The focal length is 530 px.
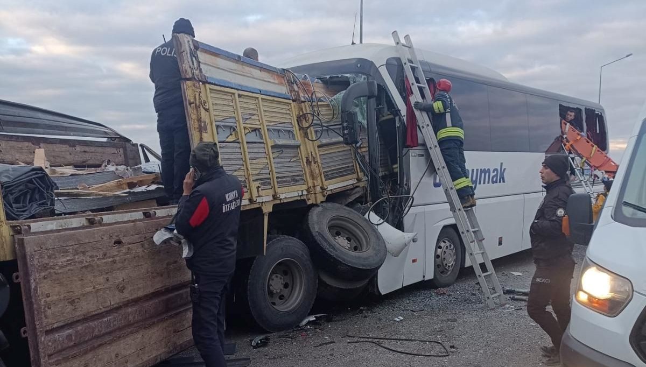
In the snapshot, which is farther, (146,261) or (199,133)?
(199,133)

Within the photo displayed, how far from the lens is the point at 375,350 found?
16.3 ft

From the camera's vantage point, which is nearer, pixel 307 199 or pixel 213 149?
pixel 213 149

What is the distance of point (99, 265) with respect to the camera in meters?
3.38

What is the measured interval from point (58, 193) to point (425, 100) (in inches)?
179

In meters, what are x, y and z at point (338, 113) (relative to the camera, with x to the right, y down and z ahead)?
(0.18, -0.85, 6.42)

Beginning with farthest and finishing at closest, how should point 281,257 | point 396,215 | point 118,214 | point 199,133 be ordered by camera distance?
point 396,215 → point 281,257 → point 199,133 → point 118,214

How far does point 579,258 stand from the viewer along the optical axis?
10.4 metres

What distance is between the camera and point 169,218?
4.11m

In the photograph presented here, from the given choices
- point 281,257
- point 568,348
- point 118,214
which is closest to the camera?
point 568,348

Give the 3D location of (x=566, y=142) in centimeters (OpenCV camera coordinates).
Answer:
(500, -84, 1095)

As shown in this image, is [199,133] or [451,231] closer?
[199,133]

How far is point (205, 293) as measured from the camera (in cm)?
397

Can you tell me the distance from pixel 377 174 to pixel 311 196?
116cm

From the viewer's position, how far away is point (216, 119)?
4742mm

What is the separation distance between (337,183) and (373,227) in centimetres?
67

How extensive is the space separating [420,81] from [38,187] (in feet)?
15.9

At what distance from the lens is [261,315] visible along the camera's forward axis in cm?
524

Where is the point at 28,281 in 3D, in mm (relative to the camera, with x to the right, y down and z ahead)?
(-1609, 534, 2918)

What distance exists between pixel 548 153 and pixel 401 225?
4863mm

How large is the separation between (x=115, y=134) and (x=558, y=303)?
16.6ft

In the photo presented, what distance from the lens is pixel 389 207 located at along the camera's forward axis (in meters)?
6.84

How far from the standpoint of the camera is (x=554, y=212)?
4.32 metres
